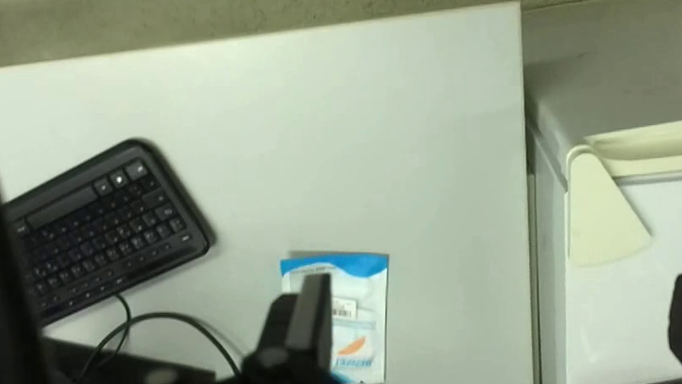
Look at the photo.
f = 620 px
From the viewpoint of this photo, the surface at (308, 168) is 30 inches away.
The depth at the surface at (533, 117) is 29 inches.
Given the surface at (474, 87) and the surface at (485, 333), the farther one from the lens is the surface at (485, 333).
distance from the surface at (474, 87) to the surface at (485, 333) is roughly 13 inches
By my estimate, the surface at (415, 276) is 31 inches from the camera.
The estimated distance from the surface at (308, 168) to the surface at (93, 104) is 11 inches.
